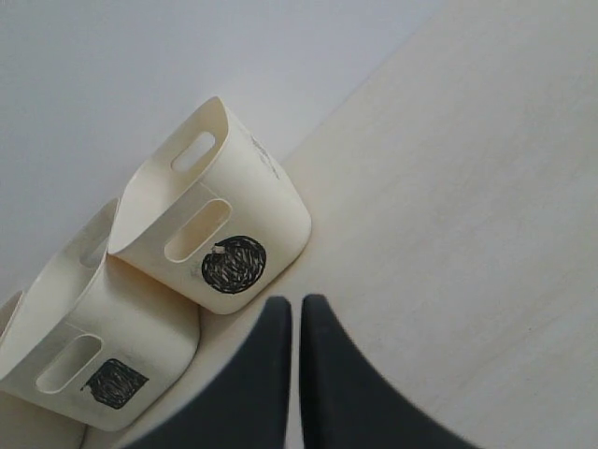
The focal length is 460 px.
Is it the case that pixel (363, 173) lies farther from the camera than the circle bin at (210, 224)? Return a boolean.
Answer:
true
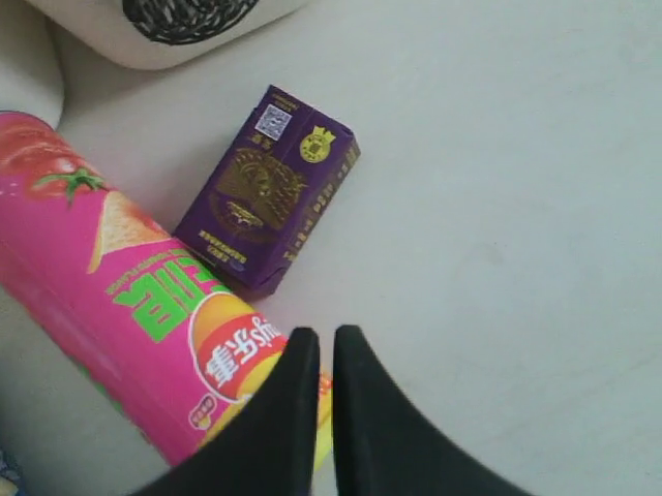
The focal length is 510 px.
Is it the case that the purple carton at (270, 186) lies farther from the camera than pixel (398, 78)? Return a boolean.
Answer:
false
